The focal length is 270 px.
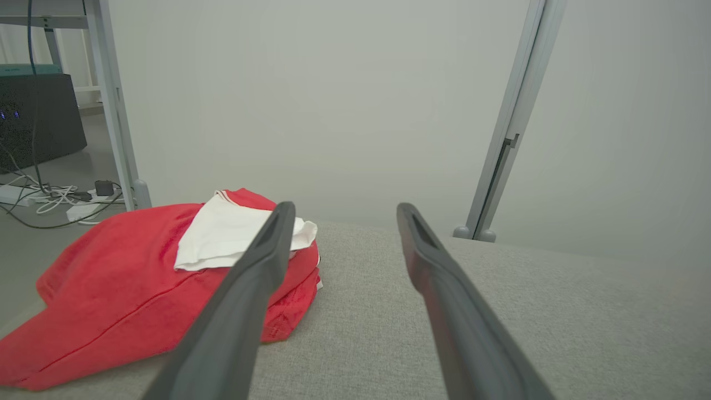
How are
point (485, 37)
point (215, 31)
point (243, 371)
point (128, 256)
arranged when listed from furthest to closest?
point (215, 31) > point (485, 37) > point (128, 256) > point (243, 371)

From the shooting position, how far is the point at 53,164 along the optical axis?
1.43 metres

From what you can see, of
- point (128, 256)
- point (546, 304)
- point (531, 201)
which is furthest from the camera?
point (531, 201)

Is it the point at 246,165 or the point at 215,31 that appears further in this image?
the point at 246,165

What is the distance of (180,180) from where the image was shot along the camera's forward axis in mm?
803

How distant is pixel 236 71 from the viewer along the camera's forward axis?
659 millimetres

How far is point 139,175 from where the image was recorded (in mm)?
817

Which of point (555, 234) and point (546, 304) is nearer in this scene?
point (546, 304)

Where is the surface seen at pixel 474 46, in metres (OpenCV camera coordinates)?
(0.256, -0.318, 0.577)

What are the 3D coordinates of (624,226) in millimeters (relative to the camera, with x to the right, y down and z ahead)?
(694, 81, 677)

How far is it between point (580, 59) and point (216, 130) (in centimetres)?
87.5

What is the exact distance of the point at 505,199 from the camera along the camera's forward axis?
70.0cm

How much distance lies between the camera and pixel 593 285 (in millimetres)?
357

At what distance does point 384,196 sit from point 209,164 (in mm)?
501

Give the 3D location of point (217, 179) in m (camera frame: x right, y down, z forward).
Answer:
(-0.399, -0.043, 0.786)

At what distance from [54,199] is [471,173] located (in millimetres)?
1617

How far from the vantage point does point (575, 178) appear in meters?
0.65

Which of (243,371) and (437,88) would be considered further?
(437,88)

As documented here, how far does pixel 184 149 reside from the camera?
2.497ft

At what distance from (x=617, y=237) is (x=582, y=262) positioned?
16.63 inches

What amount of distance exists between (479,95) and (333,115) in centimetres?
34.1

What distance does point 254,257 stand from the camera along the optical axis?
77mm

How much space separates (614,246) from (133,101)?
4.452 ft
